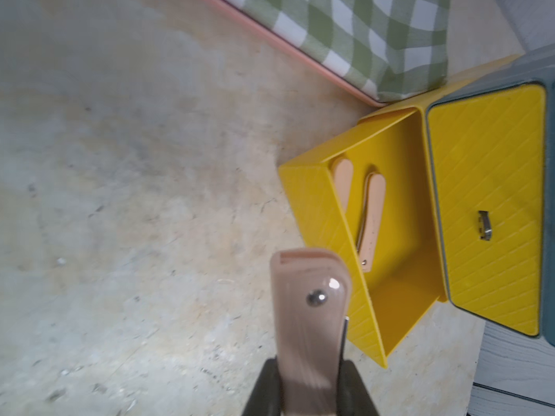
Distance of the spot at pixel (x=200, y=72) from the lens?
1. 2.6 cm
2. 18.7 cm
3. 5.0 cm
4. 9.7 cm
=> 2.
Quick sanity check: the spot at pixel (x=294, y=54) more than 11 cm out from the camera?
1. No
2. Yes
=> 2.
what depth is the spot at pixel (x=134, y=170) at
1. 33.4 cm
2. 17.4 cm
=> 2.
